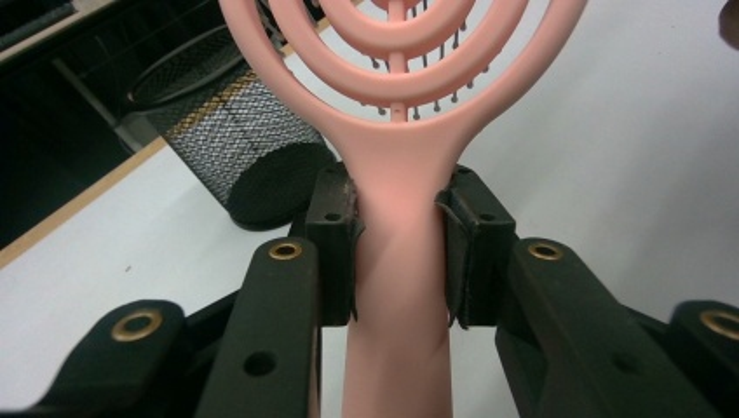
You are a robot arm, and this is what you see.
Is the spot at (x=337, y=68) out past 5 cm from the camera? yes
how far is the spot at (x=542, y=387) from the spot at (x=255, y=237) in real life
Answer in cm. approximately 20.3 cm
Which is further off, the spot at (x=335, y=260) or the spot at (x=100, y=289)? the spot at (x=100, y=289)
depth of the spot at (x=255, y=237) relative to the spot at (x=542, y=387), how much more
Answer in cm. approximately 17.4 cm
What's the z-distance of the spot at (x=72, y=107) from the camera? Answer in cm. approximately 131.7 cm
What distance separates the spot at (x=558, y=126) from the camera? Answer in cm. approximately 21.5 cm
